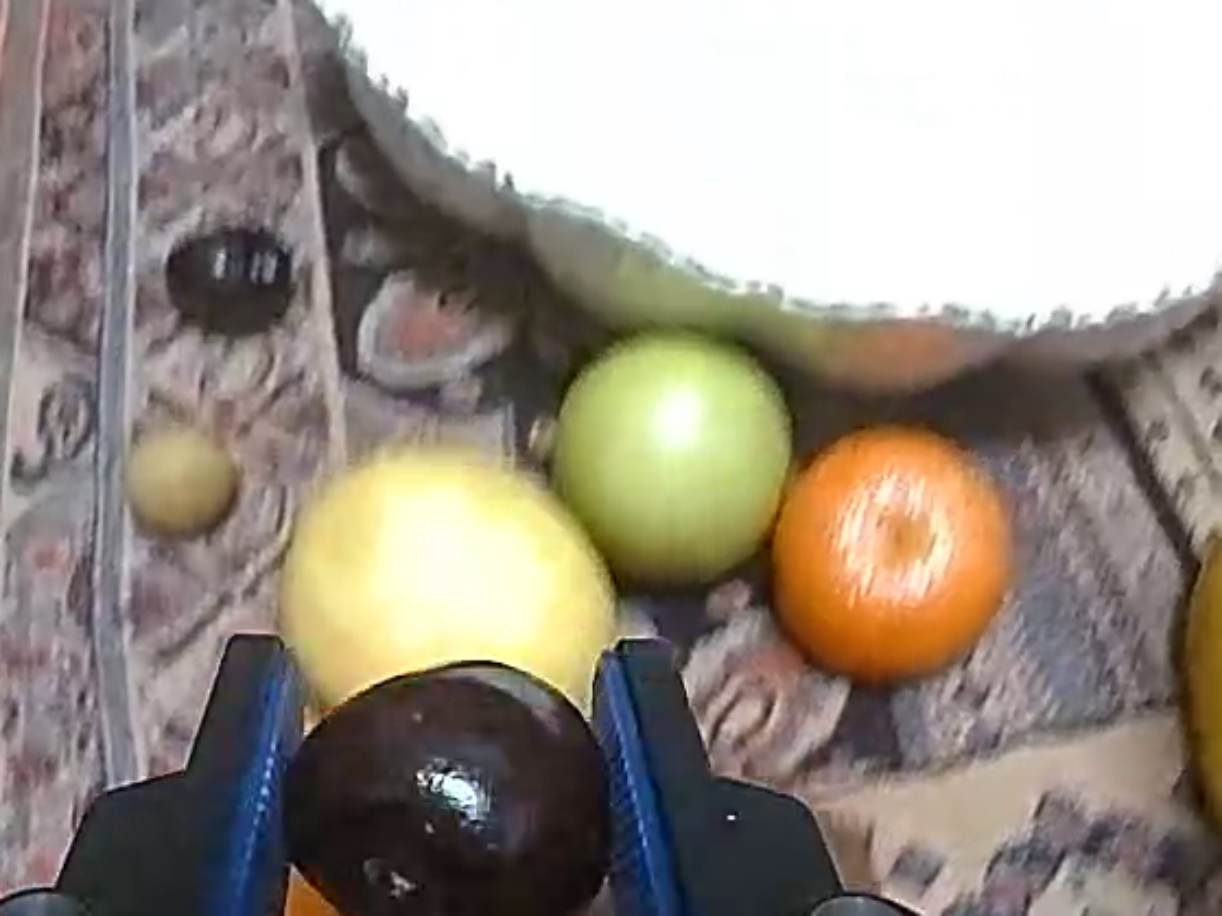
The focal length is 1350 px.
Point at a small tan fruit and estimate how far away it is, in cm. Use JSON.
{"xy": [180, 477], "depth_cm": 27.4}
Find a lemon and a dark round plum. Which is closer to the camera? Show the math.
Lemon: at (442, 582), depth ≈ 22.3 cm
Dark round plum: at (447, 823), depth ≈ 10.4 cm
Depths: 10.4 < 22.3
Closer: dark round plum
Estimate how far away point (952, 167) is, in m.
0.324
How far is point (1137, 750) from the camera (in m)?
0.243
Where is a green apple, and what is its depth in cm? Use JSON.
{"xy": [672, 451], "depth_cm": 25.3}
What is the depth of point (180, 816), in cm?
9.0
